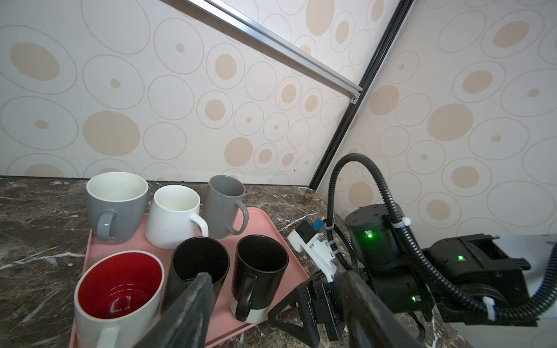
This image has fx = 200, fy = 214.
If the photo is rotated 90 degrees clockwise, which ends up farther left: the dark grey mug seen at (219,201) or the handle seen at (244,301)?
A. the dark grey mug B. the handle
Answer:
B
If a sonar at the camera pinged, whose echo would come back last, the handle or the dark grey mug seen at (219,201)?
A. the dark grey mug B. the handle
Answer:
A
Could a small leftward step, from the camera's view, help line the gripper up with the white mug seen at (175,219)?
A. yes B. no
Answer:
A
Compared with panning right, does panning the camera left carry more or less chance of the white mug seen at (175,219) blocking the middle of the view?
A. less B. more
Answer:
B
